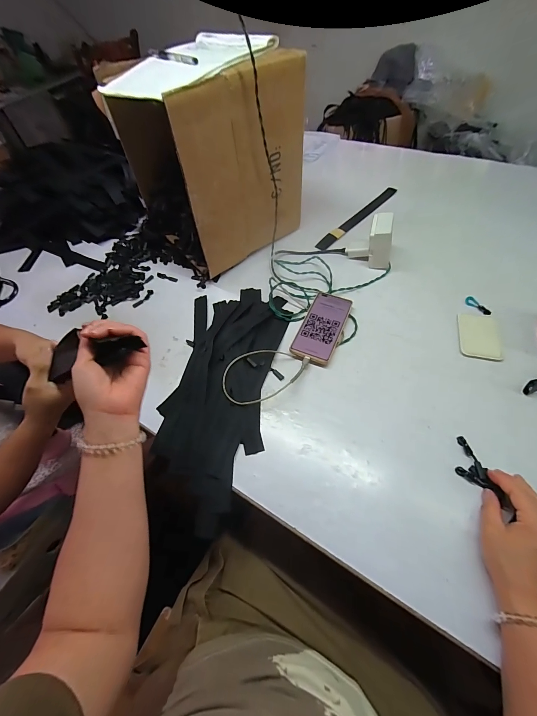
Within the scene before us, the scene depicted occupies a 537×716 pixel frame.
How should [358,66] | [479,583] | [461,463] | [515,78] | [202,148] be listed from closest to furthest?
[479,583], [461,463], [202,148], [515,78], [358,66]

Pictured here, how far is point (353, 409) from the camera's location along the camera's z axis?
487mm

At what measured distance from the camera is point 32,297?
703mm

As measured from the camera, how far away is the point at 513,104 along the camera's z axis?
57.17 inches

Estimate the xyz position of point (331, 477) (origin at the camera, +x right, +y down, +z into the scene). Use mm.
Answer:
(93, 176, 437)

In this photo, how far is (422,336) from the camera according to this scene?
560mm

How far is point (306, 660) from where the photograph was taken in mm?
349

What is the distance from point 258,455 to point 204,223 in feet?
1.47

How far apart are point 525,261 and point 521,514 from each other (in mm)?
578

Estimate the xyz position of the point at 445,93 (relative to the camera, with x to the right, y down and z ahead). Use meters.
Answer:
(0.902, -1.343, 1.510)

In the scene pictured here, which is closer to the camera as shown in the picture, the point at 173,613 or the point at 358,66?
the point at 173,613

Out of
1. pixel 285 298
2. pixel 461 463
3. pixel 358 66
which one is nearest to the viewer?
pixel 461 463

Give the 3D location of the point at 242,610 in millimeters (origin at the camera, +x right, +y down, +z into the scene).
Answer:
(-38, 363, 427)

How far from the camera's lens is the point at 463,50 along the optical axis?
1386mm

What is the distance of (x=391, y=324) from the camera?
584 mm

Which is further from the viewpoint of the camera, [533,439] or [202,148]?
[202,148]

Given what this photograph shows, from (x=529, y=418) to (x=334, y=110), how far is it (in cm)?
199.1

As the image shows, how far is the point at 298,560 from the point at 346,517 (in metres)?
0.18

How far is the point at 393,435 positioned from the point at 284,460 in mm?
173

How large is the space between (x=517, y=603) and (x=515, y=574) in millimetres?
25

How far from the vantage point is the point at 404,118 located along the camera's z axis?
1.60 metres

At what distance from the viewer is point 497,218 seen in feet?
2.53
